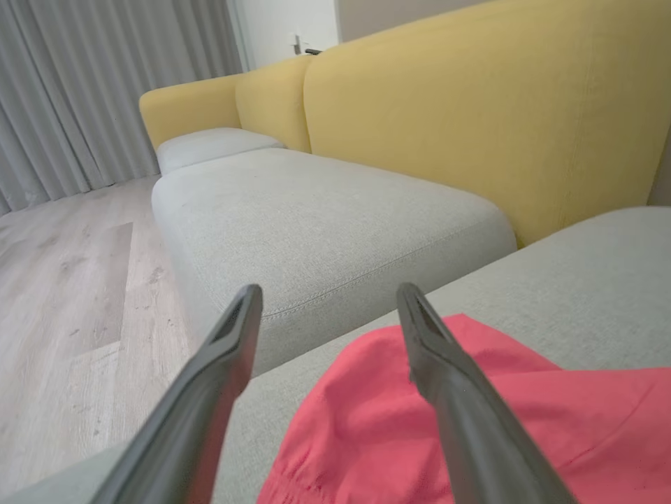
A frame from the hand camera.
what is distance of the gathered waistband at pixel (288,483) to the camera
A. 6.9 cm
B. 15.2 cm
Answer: B. 15.2 cm
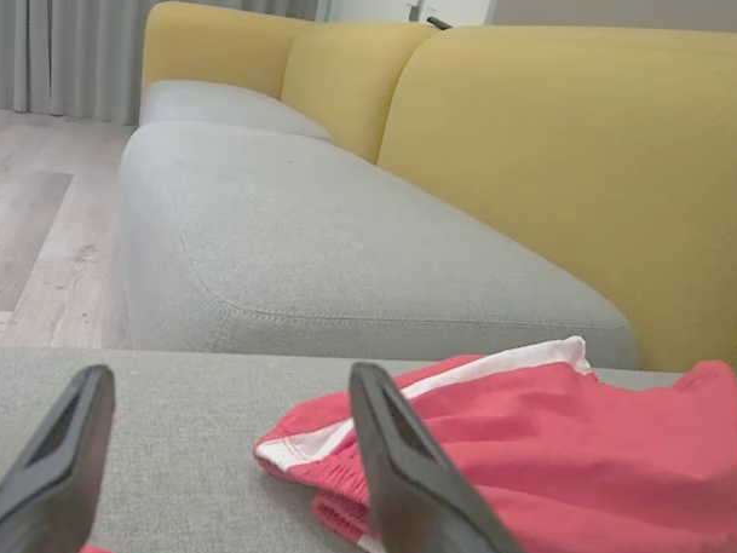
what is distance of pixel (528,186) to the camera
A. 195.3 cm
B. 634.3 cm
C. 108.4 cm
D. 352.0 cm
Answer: C. 108.4 cm
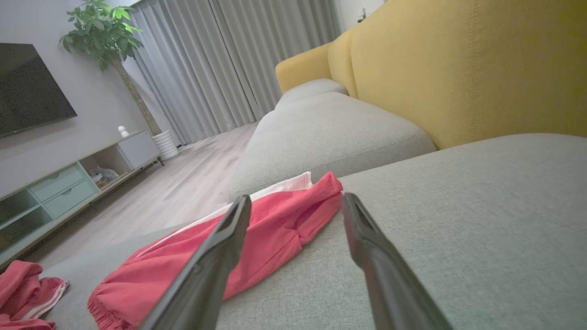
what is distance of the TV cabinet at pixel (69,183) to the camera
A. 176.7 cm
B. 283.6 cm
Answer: A. 176.7 cm
